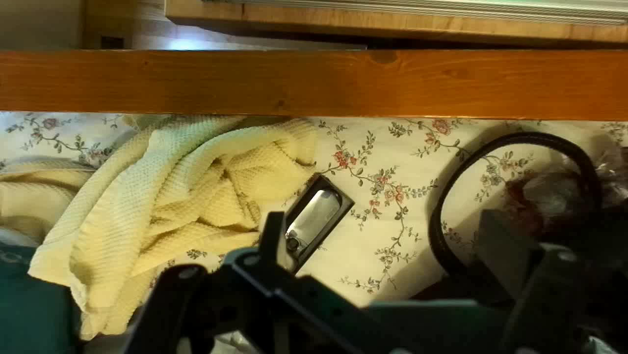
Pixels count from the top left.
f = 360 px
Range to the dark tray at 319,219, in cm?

Estimated at 49cm.

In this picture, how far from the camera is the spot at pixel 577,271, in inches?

Close to 4in.

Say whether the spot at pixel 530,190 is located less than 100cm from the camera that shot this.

Yes

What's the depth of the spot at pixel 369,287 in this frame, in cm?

I'd say 49cm.

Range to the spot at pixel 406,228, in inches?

The camera is 19in from the spot at pixel 406,228.

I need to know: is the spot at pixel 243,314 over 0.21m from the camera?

No

